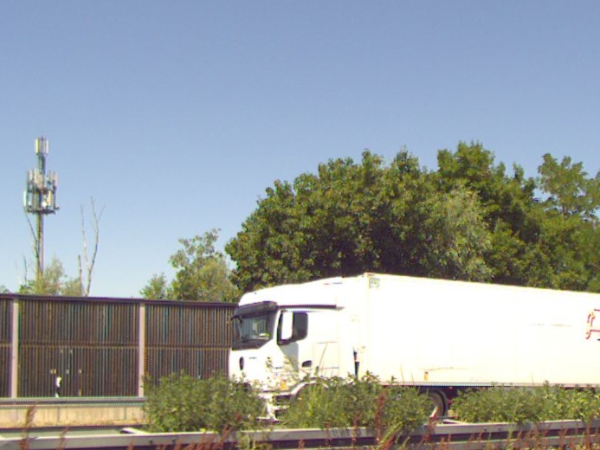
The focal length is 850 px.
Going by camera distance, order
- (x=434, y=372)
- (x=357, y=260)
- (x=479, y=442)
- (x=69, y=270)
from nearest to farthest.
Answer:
(x=479, y=442)
(x=434, y=372)
(x=357, y=260)
(x=69, y=270)

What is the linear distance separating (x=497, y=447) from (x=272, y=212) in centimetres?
2736

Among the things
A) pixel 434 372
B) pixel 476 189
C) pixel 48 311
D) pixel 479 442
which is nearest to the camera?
pixel 479 442

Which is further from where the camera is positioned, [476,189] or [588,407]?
[476,189]

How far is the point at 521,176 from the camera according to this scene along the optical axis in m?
40.6

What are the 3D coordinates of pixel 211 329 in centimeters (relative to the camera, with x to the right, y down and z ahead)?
(-306, 349, 2959)

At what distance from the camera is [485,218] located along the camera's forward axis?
40.1m

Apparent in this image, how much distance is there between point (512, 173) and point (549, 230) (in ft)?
11.9

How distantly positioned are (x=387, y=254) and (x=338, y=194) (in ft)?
10.8

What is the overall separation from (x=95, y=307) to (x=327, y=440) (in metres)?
20.7

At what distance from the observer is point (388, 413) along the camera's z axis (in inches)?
354

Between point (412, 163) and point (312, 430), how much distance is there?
97.6ft

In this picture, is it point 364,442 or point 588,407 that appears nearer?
point 364,442

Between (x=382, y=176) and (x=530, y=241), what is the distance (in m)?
8.85

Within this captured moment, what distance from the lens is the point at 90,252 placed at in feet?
128

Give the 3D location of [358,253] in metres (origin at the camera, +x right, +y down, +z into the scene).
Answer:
(2.40, 1.15, 34.86)

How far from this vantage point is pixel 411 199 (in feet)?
121

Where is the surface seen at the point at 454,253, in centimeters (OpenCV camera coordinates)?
(664, 120, 3662)

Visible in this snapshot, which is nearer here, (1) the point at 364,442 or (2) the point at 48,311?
(1) the point at 364,442

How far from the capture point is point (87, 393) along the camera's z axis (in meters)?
25.4

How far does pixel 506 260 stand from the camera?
38.2 m

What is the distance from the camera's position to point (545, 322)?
26.2m

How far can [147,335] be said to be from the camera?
28.7 m
